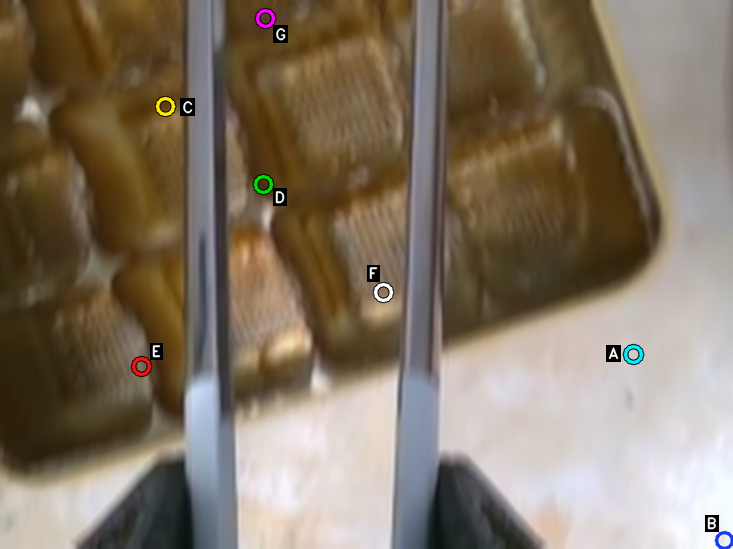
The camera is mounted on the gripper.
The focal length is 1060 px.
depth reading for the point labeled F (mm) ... 292
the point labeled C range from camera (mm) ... 299
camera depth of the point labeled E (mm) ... 297
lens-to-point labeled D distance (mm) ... 291
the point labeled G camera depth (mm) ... 289
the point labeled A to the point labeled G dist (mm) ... 138
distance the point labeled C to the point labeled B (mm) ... 201
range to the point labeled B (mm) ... 301
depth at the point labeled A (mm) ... 302
